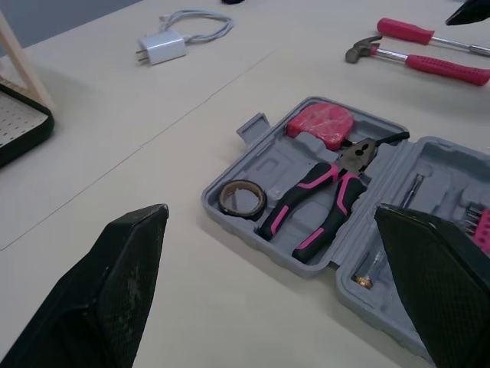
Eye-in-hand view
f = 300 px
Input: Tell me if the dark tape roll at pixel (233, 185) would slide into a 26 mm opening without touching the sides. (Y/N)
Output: N.
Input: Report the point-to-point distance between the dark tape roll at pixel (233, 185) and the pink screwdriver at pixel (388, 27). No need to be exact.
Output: 400 mm.
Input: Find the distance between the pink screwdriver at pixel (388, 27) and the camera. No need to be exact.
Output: 476 mm.
